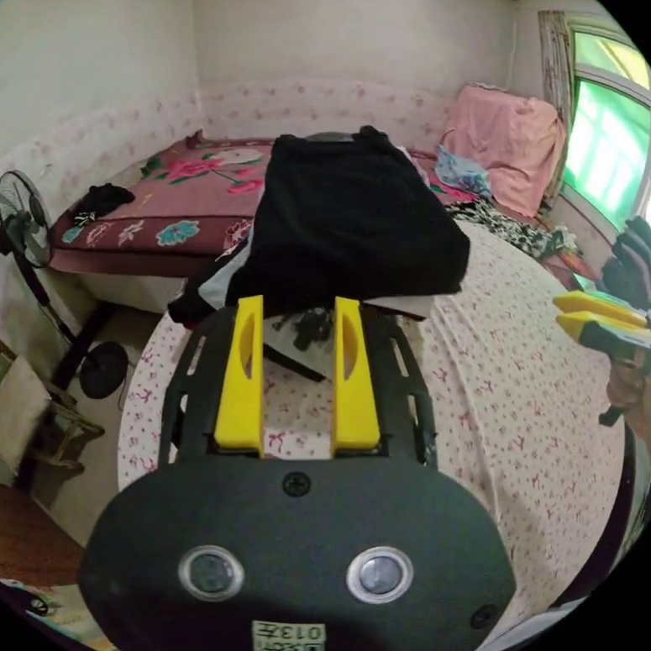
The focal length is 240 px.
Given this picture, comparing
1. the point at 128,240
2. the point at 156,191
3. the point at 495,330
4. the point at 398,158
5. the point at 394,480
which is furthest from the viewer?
the point at 156,191

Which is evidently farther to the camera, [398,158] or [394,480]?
[398,158]

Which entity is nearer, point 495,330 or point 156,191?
point 495,330

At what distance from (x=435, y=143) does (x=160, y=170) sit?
8.523 feet

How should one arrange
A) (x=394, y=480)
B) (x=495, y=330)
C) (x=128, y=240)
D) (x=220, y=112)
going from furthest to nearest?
(x=220, y=112) → (x=128, y=240) → (x=495, y=330) → (x=394, y=480)

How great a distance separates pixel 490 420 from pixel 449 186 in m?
1.559

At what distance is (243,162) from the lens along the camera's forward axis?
132.7 cm

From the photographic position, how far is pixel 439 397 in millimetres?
399

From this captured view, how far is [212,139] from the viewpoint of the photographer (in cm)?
185.0

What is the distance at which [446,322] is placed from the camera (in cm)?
50.1

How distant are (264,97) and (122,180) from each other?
5.232 ft

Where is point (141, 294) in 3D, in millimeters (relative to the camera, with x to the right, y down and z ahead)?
(-953, -143, 981)

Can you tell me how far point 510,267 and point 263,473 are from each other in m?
0.923

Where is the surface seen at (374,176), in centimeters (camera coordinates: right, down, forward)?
(7.7, -21.5, 30.0)

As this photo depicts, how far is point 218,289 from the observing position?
0.315 meters

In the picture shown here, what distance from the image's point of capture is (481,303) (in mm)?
547

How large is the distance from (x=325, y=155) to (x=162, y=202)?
3.568 ft

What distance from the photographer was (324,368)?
35.9cm

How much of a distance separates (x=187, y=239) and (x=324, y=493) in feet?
3.032

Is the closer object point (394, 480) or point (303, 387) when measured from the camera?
point (394, 480)

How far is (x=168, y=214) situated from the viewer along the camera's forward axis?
2.735 feet

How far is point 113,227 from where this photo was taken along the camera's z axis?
0.773 meters

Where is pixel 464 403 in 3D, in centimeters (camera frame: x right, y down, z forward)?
(26.1, 14.9, 39.3)
